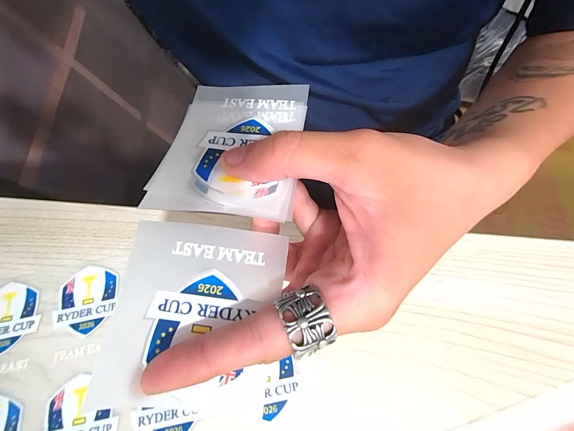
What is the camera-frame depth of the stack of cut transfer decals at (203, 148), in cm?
14.0
